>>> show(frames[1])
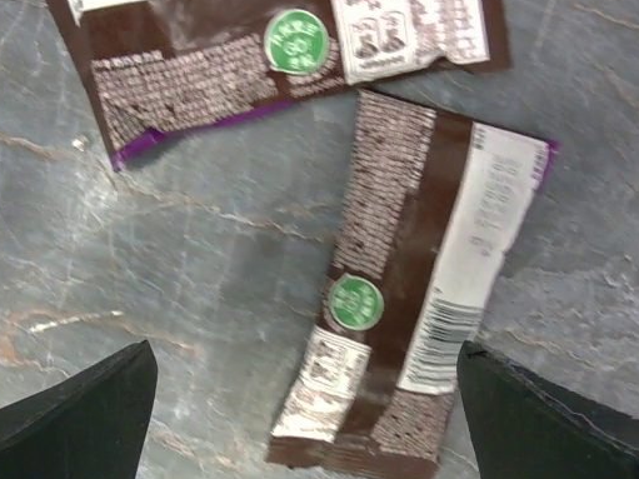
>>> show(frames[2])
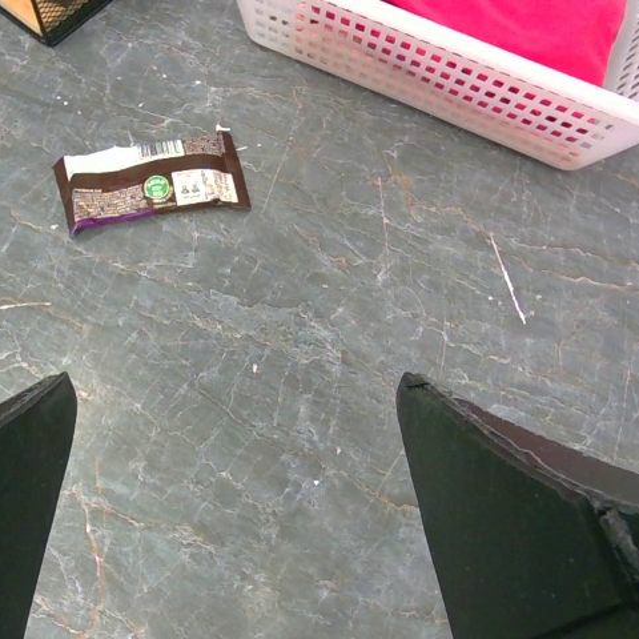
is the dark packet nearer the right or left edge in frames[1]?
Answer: Right
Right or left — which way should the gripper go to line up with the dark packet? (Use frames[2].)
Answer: Left
